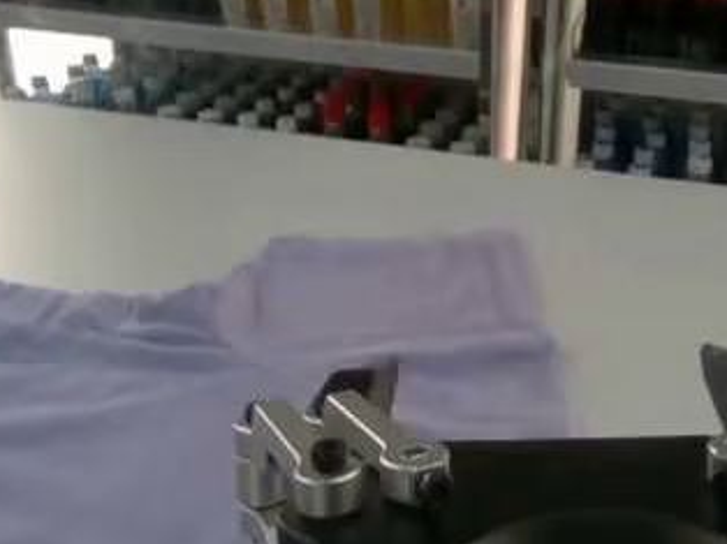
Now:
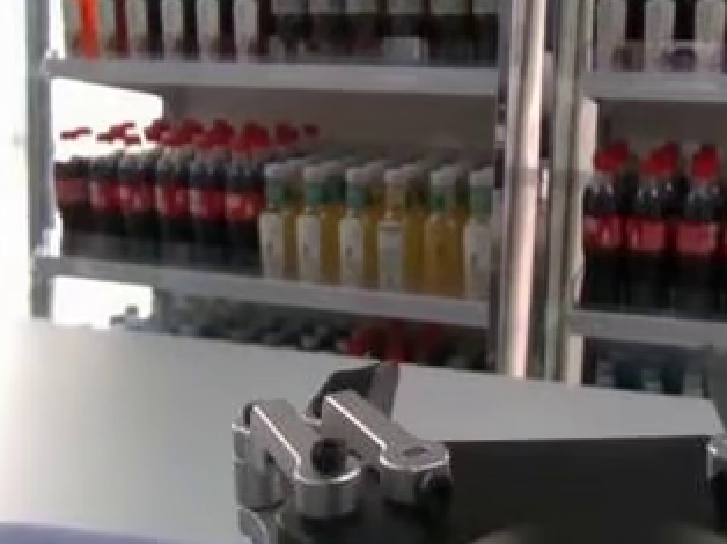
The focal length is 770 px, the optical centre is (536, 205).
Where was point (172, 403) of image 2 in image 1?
[114, 201]
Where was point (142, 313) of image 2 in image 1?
[102, 63]
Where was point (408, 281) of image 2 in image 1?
[388, 27]
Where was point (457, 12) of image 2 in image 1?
out of view
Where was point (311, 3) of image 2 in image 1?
out of view
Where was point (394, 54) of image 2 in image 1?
out of view
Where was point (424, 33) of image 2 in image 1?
out of view
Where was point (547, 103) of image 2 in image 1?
out of view
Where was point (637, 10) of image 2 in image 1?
out of view
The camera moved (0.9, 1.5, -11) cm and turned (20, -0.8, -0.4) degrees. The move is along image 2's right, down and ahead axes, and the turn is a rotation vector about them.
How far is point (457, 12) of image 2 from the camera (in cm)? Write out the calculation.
Same point in image 1: out of view, so can't triangulate
Depth by eye ≈ 121.8 cm
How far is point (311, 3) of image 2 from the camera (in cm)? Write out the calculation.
Same point in image 1: out of view, so can't triangulate
Depth by eye ≈ 126.7 cm
